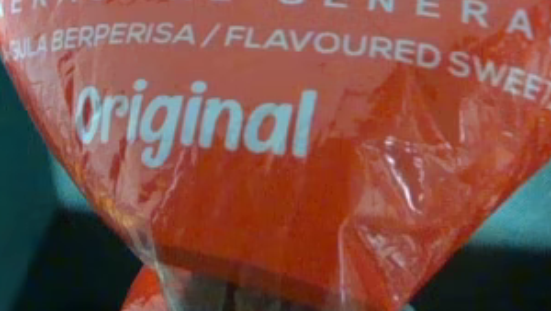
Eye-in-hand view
Q1. Estimate how far pixel 0,166 lies from pixel 0,310 in the physical scene.
a: 4.3 cm b: 2.0 cm
A1. a

Q2. Tell me the distance between pixel 35,230 and pixel 248,302.
a: 26.4 cm b: 8.4 cm c: 14.9 cm d: 4.7 cm
A2. c

Q3. Depth to pixel 528,299, please.
a: 129.3 cm b: 69.0 cm c: 19.6 cm d: 36.8 cm
A3. c

Q4. Distance of pixel 35,230 from the lens?
a: 73.5 cm b: 38.0 cm c: 19.6 cm
A4. c

Q5. how far is pixel 287,286 from pixel 15,310 in real life
a: 15.0 cm b: 2.3 cm c: 8.0 cm d: 4.3 cm
A5. a

Q6. quick q: pixel 0,166 farther from cam than pixel 287,286?
a: Yes b: No
A6. a

Q7. closer to camera: pixel 248,302 or pixel 15,310?
a: pixel 248,302 b: pixel 15,310
A7. a

